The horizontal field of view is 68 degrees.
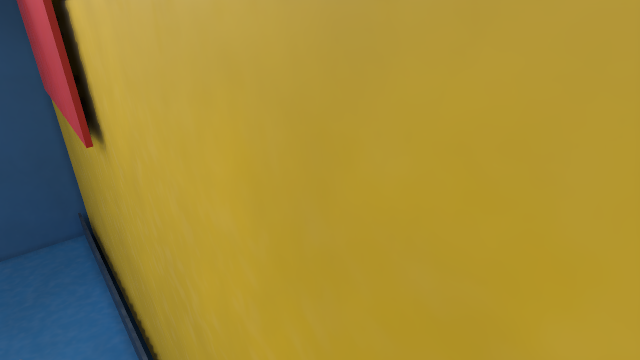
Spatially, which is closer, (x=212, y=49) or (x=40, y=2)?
(x=212, y=49)

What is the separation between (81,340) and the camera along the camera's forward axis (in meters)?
2.061

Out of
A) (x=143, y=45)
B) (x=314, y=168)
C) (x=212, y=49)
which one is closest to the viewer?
(x=314, y=168)

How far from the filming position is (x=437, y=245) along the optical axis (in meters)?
0.246

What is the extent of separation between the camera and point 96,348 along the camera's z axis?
200.6 cm

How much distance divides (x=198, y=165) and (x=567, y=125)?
46.8 cm

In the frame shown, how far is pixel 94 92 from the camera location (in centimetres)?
114.1

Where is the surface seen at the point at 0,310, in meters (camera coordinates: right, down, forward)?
(-1.547, 0.632, 2.311)

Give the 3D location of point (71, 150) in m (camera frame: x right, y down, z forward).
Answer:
(-1.286, -0.153, 2.471)

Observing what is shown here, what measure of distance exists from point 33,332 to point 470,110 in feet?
8.081

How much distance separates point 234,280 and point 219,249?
45 millimetres

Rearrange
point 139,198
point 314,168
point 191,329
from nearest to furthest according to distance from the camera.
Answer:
point 314,168, point 191,329, point 139,198

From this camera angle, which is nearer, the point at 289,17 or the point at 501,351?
the point at 501,351

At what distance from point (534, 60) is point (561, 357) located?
0.123 meters

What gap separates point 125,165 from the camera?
106.2 centimetres

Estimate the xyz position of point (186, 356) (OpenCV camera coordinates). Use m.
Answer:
(-0.313, 0.414, 1.120)

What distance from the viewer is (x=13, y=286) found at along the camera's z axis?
249.6cm

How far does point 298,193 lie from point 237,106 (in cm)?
10.7

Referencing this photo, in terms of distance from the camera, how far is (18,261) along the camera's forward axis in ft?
8.959

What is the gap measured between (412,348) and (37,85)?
2865mm

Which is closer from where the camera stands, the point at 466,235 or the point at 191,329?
the point at 466,235

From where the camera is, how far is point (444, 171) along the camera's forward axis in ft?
0.741

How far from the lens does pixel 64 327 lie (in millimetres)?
2151
